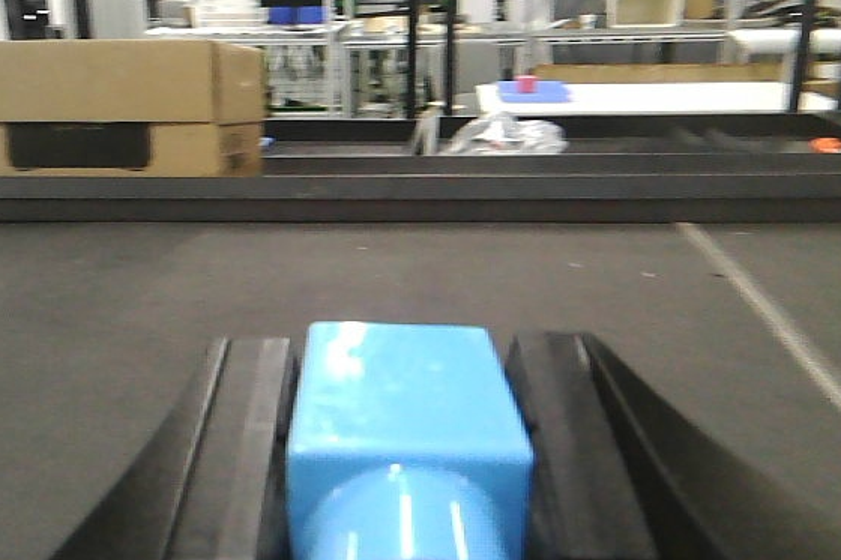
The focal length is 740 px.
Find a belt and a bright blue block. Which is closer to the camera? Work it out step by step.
Belt: at (99, 305), depth ≈ 90.4 cm
Bright blue block: at (407, 416), depth ≈ 8.8 cm
Comparison: 8.8 < 90.4
Closer: bright blue block
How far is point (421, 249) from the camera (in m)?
1.045
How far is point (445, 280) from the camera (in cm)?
94.5
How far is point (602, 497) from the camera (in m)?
0.079
